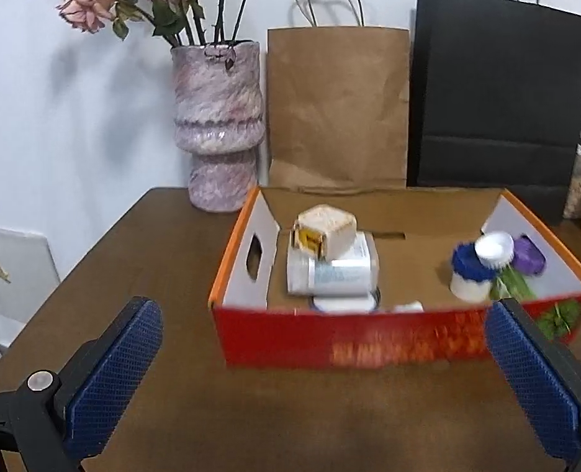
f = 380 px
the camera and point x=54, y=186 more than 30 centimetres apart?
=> Yes.
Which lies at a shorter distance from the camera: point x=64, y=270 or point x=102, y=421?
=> Point x=102, y=421 is in front.
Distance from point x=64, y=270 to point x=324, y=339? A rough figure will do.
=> They're about 79 centimetres apart.
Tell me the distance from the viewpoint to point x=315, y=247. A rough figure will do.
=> It's roughly 33 centimetres from the lens.
